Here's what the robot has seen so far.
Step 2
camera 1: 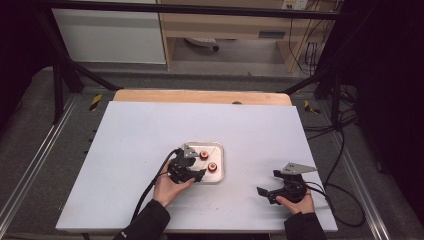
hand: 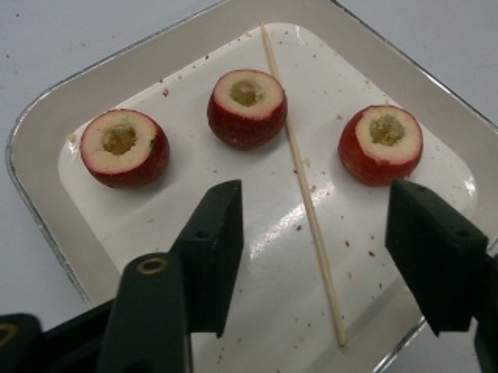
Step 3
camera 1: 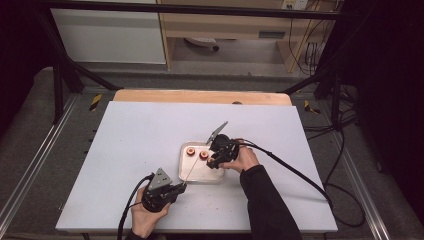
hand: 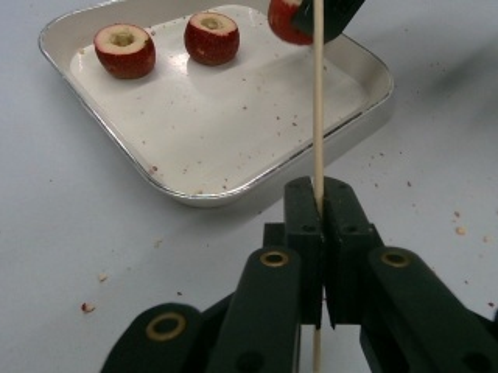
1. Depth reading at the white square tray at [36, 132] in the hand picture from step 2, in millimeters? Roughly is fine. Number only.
136
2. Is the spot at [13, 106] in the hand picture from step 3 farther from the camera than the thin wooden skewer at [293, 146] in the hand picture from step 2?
yes
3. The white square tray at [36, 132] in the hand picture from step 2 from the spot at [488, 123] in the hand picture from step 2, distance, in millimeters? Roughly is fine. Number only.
174
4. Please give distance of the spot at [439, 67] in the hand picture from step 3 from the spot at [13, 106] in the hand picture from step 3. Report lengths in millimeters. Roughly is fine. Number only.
261
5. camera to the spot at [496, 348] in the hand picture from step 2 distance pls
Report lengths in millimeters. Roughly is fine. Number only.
56
